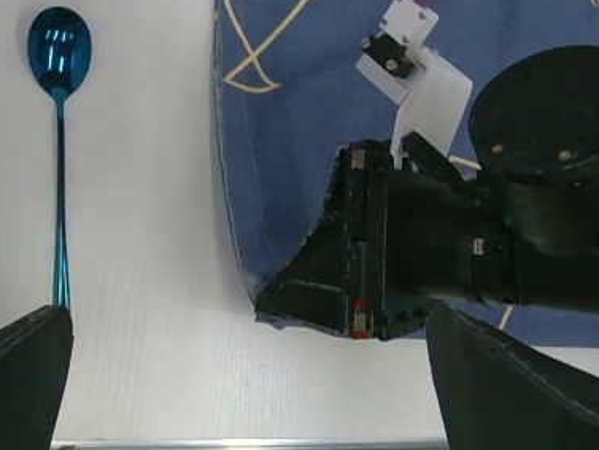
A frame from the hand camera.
[request] The gripper stays where it is. In which sideways direction in the picture should the spoon seen at column 61, row 34 be moved to line up with it?
[reply] Right
[request] If the gripper travels 100 millimetres the way it's pointing, do its fingertips stop short of the point level with the spoon seen at column 61, row 34? Write 1 for yes and 0 for no.
[reply] 1
